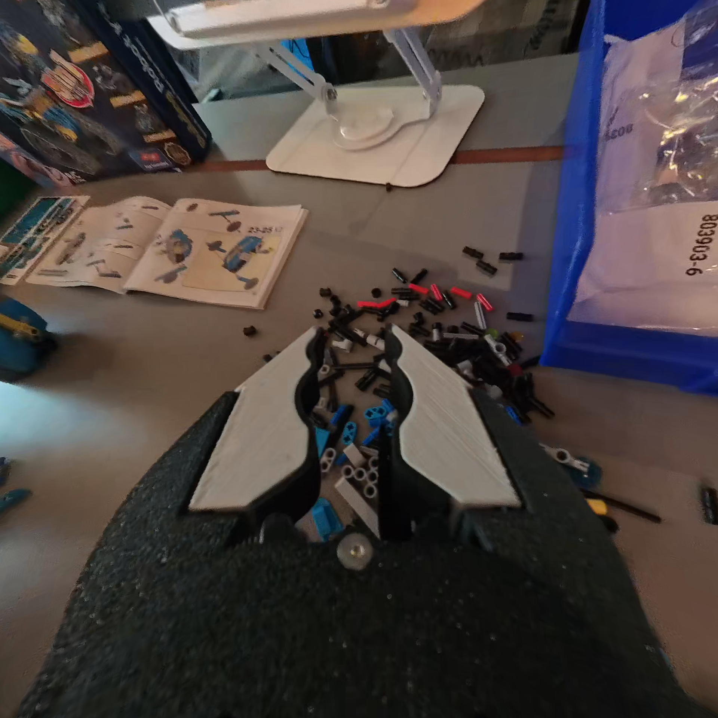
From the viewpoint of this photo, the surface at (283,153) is 0.373 metres away.
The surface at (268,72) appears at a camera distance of 2.132 metres.
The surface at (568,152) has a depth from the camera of 0.218 metres.
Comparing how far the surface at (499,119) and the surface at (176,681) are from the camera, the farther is the surface at (499,119).
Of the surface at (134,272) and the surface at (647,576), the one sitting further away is the surface at (134,272).
